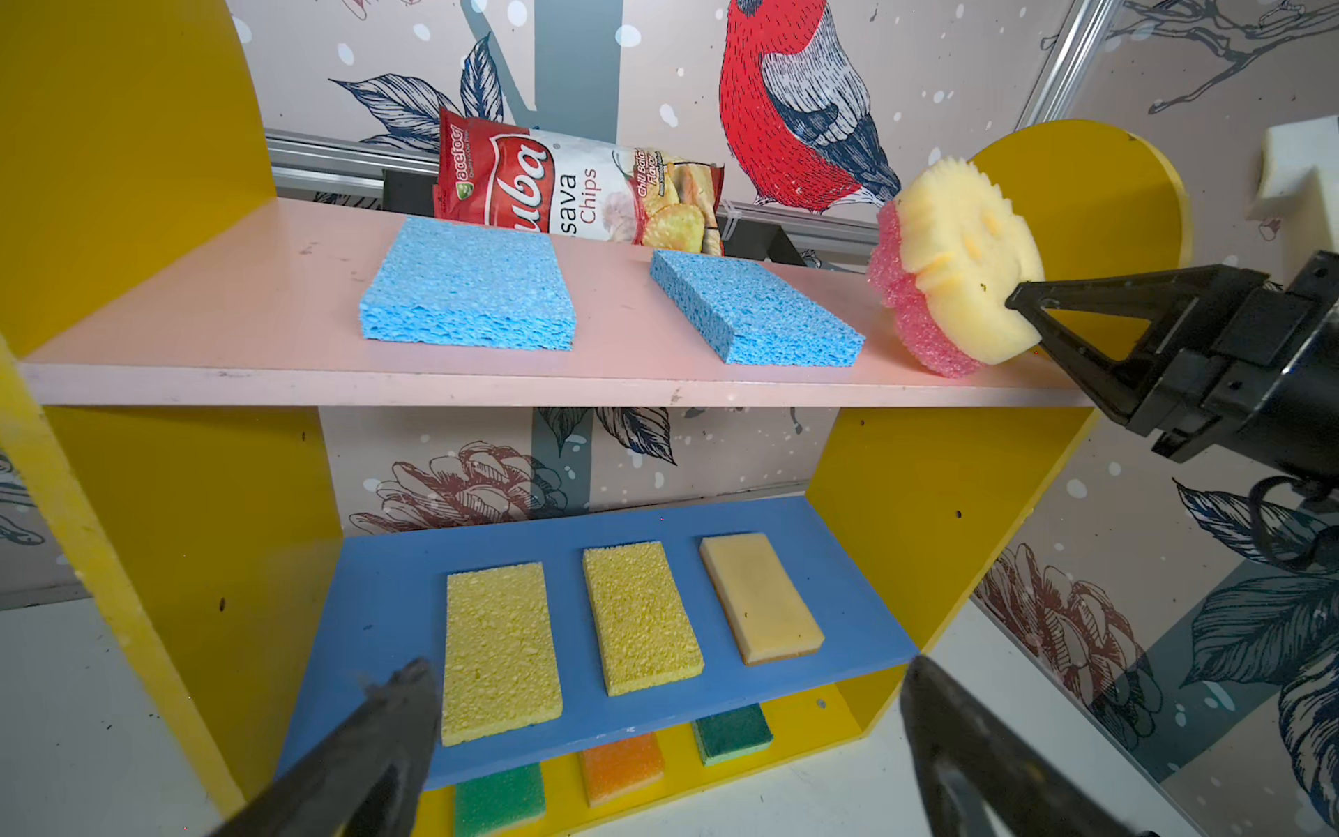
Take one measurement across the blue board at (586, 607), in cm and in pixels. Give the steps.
Real size ~ 19.7 cm
Edges: (578, 516), (600, 743)
Size in pixels = sqrt((600 - 578)**2 + (743 - 516)**2) = 228 px
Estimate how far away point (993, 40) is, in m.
0.587
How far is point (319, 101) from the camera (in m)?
0.397
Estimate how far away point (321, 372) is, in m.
0.149
